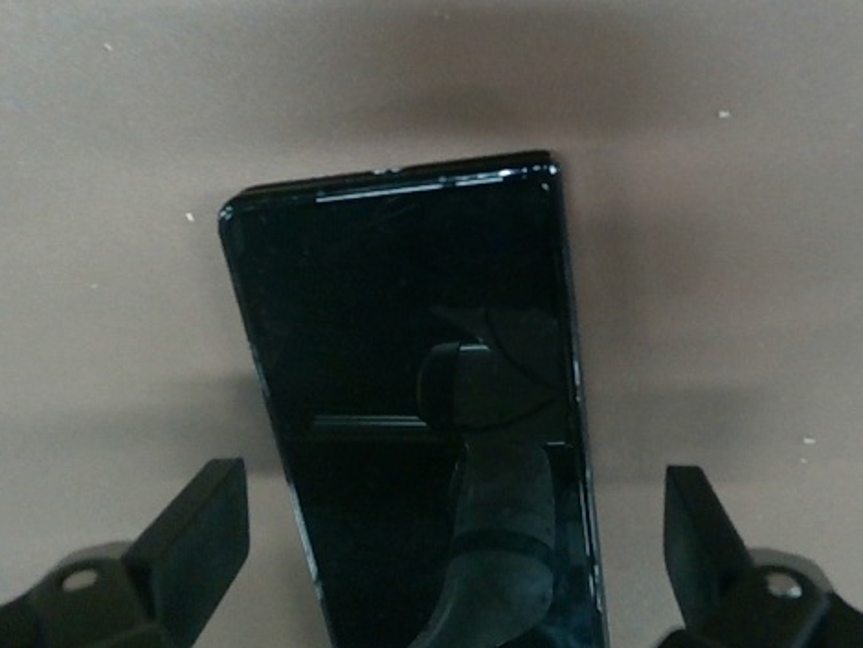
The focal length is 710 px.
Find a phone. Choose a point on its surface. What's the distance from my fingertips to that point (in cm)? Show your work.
Where the fingertips would meet: at (462, 481), depth ≈ 16.4 cm
Phone: at (404, 294), depth ≈ 15.2 cm
Forward = object depth − fingertip depth = 15.2 − 16.4 = -1.2 cm
Right of the fingertips ≈ -1.2 cm
Down from the fingertips ≈ -4.5 cm
Straight-line distance = √(forward² + right² + down²) = √((-1.2)² + (-1.2)² + (-4.5)²) = 4.8 cm
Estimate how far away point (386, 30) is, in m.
0.141
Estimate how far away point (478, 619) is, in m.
0.173
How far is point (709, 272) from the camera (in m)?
0.160
